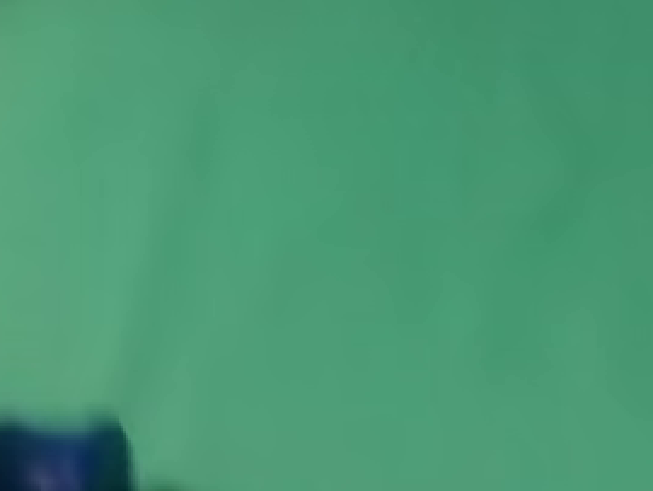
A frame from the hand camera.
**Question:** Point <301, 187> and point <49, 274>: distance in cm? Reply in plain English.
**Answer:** The Euclidean distance from point <301, 187> to point <49, 274> measures 9.0 centimeters.

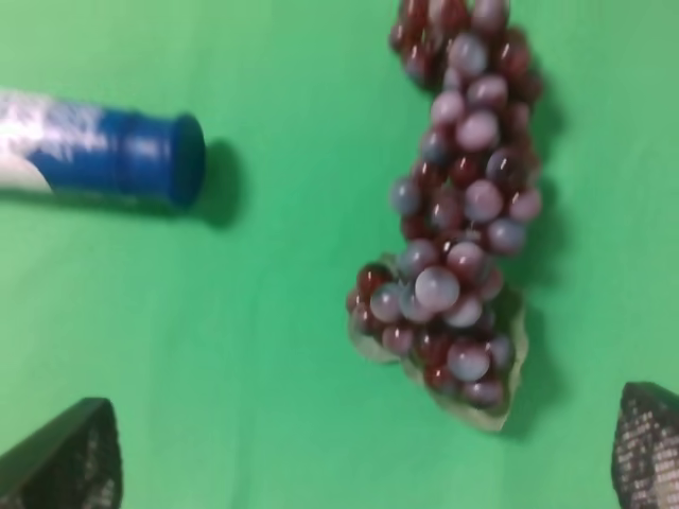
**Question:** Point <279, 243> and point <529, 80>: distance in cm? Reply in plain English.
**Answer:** The Euclidean distance from point <279, 243> to point <529, 80> measures 16.0 centimeters.

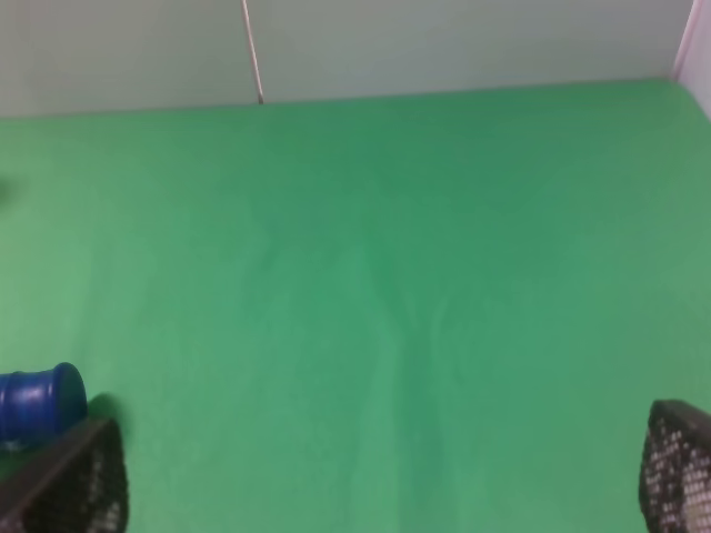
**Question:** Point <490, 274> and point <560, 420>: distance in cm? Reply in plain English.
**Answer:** The Euclidean distance from point <490, 274> to point <560, 420> measures 13.1 centimeters.

